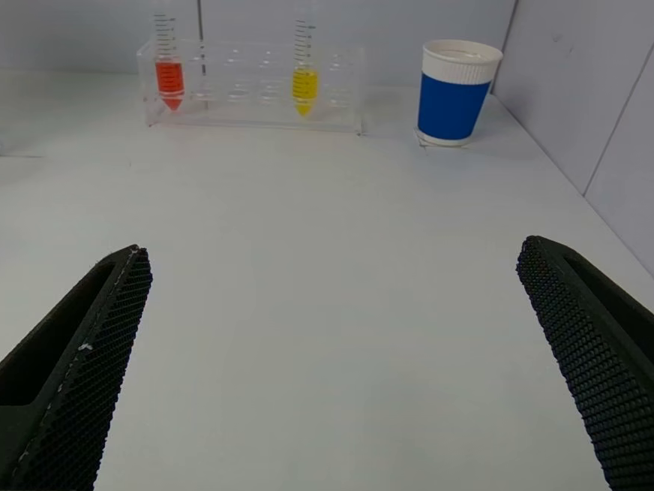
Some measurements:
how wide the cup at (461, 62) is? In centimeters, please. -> Approximately 6.3 cm.
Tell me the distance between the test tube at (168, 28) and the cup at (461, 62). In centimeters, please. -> Approximately 37.4 cm.
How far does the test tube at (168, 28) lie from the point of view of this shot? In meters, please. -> Approximately 0.616 m.
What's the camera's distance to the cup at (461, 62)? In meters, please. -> Approximately 0.454 m.
